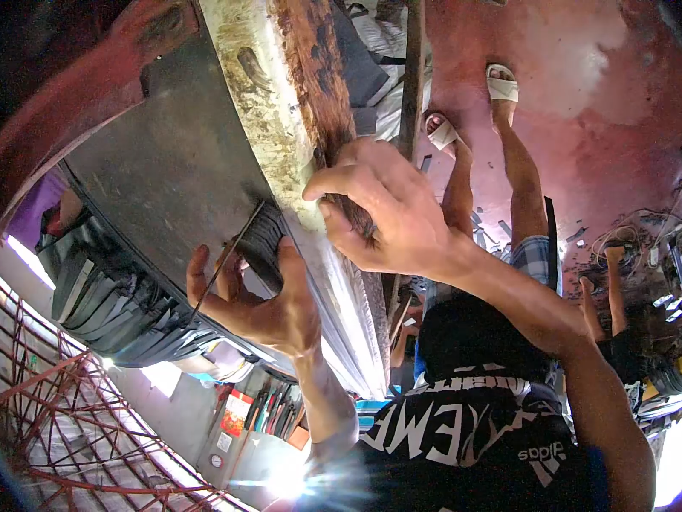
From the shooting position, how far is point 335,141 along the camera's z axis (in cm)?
20.0

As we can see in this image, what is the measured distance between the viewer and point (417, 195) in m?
0.179

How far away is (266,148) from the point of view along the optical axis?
16.2 cm

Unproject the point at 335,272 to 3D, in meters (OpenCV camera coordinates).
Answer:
(-0.006, 0.018, 0.284)

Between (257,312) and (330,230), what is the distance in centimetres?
8.8

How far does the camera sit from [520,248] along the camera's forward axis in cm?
45.4

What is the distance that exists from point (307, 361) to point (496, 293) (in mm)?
198

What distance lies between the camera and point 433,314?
518 mm

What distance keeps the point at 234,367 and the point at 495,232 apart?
1.588 metres

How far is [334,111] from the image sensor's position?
0.187 meters

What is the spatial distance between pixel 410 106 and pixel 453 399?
49.5cm

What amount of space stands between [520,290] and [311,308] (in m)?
0.206

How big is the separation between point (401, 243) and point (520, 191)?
542 millimetres

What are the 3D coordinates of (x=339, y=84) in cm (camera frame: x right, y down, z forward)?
(-0.3, -14.1, 18.2)

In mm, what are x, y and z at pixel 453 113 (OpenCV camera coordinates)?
(393, -504, 767)

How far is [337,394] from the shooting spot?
0.983ft

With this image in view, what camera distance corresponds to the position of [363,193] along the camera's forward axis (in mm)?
156

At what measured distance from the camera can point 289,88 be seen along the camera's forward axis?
0.420 ft
